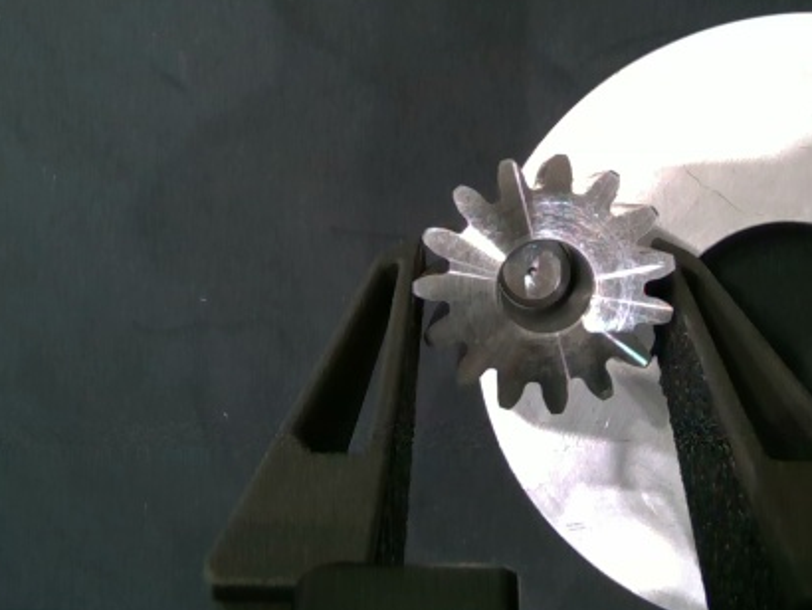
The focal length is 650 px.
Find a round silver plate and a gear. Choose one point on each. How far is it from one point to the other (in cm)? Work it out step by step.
Round silver plate: pixel (743, 125), depth ≈ 13.4 cm
Gear: pixel (541, 284), depth ≈ 10.4 cm
Gap across the image ≈ 5.6 cm
Depth gap = 13.4 − 10.4 = 3.0 cm
Distance = √(gap across the image² + depth gap²) = √(5.6² + 3.0²) = 6.4 cm
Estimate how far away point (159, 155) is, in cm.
17.3
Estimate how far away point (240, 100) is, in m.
0.167
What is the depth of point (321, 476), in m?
0.074
